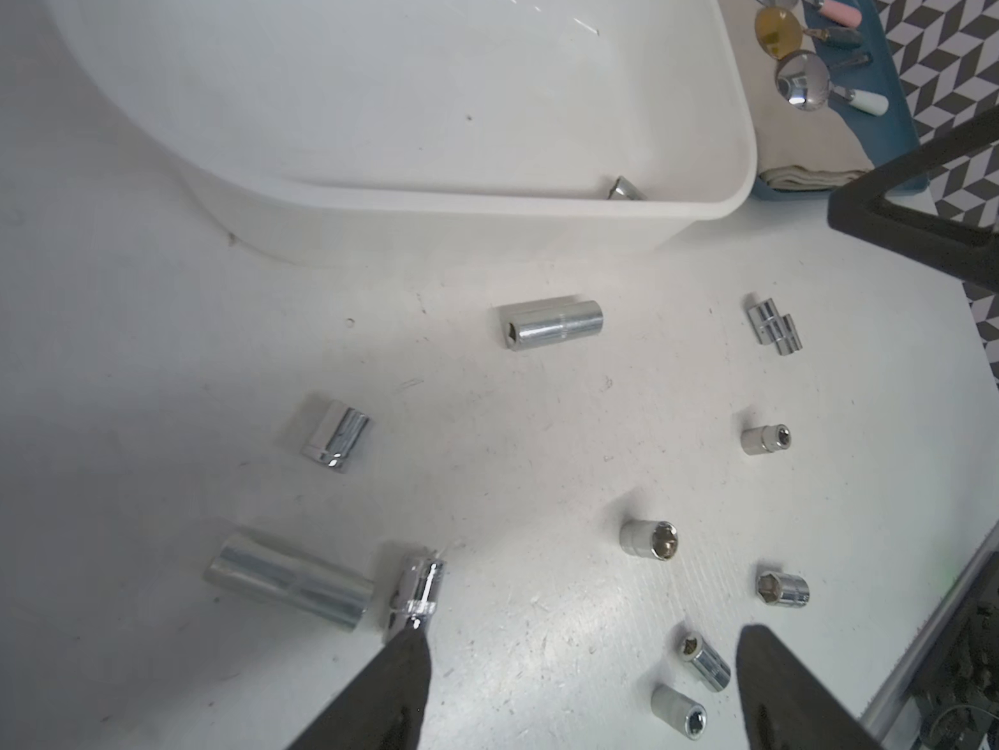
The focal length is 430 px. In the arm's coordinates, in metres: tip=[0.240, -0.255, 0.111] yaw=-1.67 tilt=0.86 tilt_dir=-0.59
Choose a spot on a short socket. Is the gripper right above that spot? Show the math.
Short socket: pixel (416, 592)
Going straight down, the gripper lands at: (446, 575)
Gap right in the picture ≈ -0.014 m
Gap up in the picture ≈ -0.002 m
Picture right, in the arm's axes = (cos(yaw), sin(yaw)) = (cos(-1.67), sin(-1.67)) = (-0.099, -0.995)
Picture up, in the arm's axes = (-sin(yaw), cos(yaw)) = (0.995, -0.099)
Move = gap right · picture right + gap up · picture up = -0.014 · (-0.099, -0.995) + (-0.002) · (0.995, -0.099) = (-0.001, 0.014) m
Target = tip + move = (0.240, -0.255) + (-0.001, 0.014) = (0.239, -0.241) m
Length of the move = √((-0.001)² + 0.014²) = 0.014 m
Lined up (within 0.02 m)? 0.014 < 0.02, so yes
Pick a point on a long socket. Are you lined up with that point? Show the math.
Long socket: pixel (288, 585)
Going straight down, the gripper lands at: (446, 575)
Gap right in the picture ≈ -0.053 m
Gap up in the picture ≈ 0.002 m
Picture right, in the arm's axes = (cos(yaw), sin(yaw)) = (cos(-1.67), sin(-1.67)) = (-0.099, -0.995)
Picture up, in the arm's axes = (-sin(yaw), cos(yaw)) = (0.995, -0.099)
Move = gap right · picture right + gap up · picture up = -0.053 · (-0.099, -0.995) + 0.002 · (0.995, -0.099) = (0.007, 0.053) m
Target = tip + move = (0.240, -0.255) + (0.007, 0.053) = (0.247, -0.202) m
Length of the move = √(0.007² + 0.053²) = 0.053 m
Lined up (within 0.02 m)? 0.053 ≥ 0.02, so no
